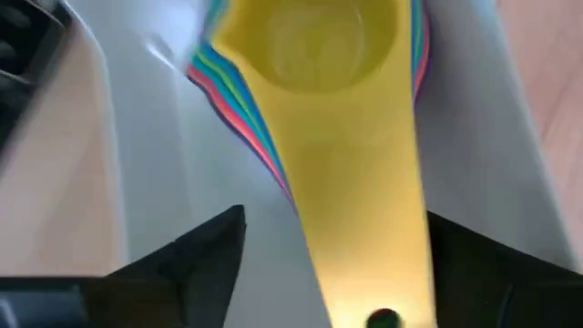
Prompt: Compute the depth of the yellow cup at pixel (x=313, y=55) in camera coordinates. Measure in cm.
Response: 7.9 cm

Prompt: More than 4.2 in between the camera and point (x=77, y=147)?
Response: Yes

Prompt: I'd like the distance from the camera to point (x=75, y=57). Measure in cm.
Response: 19.1 cm

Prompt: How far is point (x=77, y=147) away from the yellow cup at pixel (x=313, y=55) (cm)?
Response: 17.5 cm

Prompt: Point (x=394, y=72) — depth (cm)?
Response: 7.1 cm

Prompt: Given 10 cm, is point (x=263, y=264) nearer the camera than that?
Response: No

